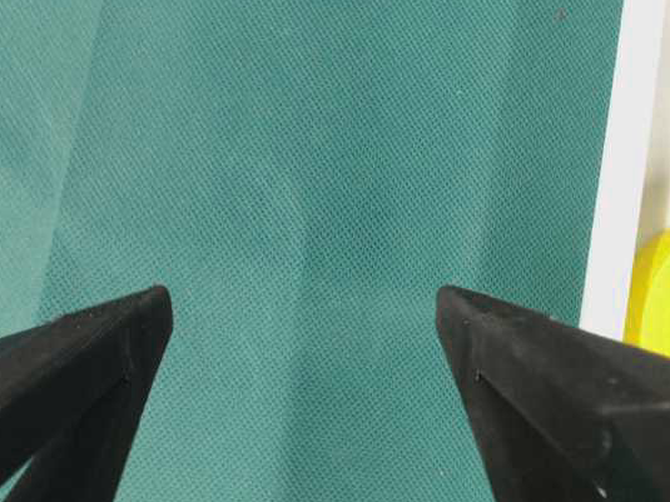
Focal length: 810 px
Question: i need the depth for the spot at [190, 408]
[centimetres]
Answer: 21.5 centimetres.

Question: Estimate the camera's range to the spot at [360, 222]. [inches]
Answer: 9.0 inches.

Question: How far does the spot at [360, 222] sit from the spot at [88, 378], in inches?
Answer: 5.0 inches.

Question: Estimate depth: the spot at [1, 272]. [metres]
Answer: 0.209 metres.

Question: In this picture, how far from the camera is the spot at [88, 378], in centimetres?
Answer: 11.2 centimetres.

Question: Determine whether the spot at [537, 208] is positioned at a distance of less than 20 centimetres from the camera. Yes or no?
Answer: No.

